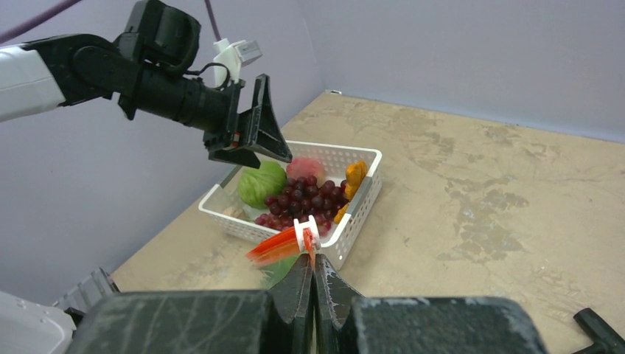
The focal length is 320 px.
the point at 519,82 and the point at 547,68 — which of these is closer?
the point at 547,68

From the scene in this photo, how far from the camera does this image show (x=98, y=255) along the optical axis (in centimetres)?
66.2

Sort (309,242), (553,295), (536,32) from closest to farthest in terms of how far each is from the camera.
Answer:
(309,242) < (553,295) < (536,32)

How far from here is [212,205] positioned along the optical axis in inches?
24.09

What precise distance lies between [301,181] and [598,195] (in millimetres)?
461

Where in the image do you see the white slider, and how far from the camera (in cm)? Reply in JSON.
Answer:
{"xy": [306, 235], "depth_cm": 14.2}

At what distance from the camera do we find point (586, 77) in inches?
20.07

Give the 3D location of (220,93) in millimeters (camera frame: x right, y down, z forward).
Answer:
(-127, -114, 414)

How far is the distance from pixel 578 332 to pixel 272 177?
49.1 cm

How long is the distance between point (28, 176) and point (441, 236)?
0.700 meters

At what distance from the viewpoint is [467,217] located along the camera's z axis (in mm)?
507

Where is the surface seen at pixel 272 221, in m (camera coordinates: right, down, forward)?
(-0.081, 0.072, 0.568)

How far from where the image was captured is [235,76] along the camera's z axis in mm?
433

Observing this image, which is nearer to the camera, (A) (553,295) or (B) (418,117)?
(A) (553,295)

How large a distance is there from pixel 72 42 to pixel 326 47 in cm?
66.3

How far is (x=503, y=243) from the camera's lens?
0.458 m

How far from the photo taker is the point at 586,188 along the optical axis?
1.575 feet

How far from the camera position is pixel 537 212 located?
1.562 ft
